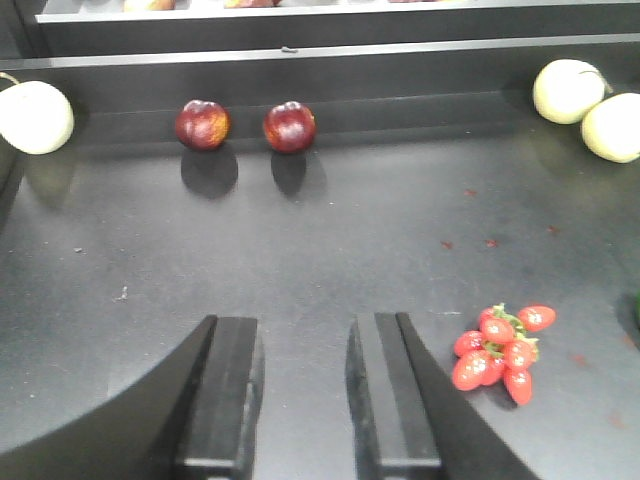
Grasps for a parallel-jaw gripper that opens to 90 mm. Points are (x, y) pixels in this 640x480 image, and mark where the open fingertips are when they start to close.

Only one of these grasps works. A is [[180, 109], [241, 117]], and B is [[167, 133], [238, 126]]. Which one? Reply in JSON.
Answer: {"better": "B", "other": "slips"}

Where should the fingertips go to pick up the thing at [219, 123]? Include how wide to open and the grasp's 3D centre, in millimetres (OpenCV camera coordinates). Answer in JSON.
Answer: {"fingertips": [[167, 135], [239, 126]], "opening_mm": 88, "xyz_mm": [-128, -108, 606]}

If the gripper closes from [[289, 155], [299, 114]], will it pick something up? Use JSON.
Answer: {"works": true}

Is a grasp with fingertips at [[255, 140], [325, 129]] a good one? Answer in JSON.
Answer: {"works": true}

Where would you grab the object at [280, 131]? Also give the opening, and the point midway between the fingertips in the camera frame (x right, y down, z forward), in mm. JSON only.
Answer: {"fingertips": [[259, 142], [318, 123]], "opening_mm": 82, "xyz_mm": [-23, -107, 608]}

